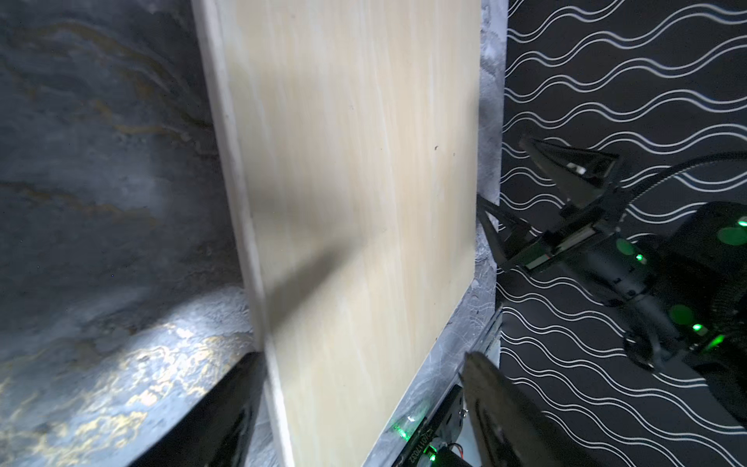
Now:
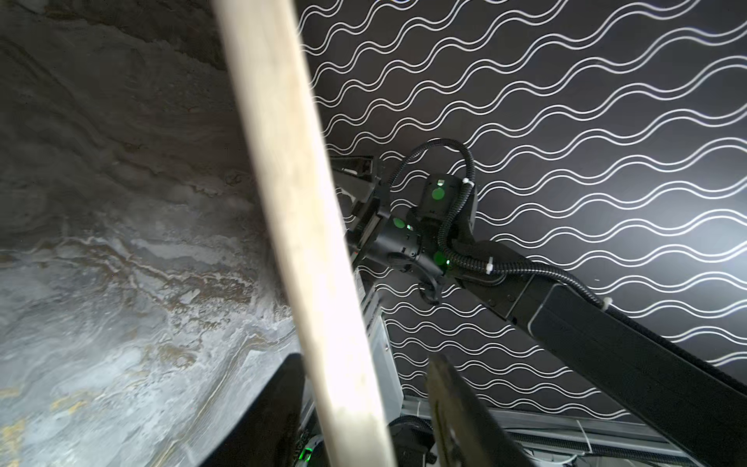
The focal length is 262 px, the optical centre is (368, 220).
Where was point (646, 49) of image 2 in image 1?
out of view
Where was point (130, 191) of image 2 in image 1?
hidden
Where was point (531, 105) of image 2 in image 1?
out of view
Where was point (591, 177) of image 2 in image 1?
out of view
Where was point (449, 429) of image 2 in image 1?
on the gripper
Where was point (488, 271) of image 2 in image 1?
moved
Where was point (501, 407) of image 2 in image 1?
out of view
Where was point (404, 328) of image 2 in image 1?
[523, 366]
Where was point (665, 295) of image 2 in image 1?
out of view
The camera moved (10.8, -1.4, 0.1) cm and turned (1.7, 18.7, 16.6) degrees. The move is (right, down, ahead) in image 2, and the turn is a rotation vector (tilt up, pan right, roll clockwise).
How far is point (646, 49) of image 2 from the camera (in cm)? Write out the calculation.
In image 1: out of view, so can't triangulate
Depth ≈ 31.2 cm
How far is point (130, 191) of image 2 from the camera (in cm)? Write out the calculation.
In image 1: hidden, so can't triangulate
Depth ≈ 18.5 cm
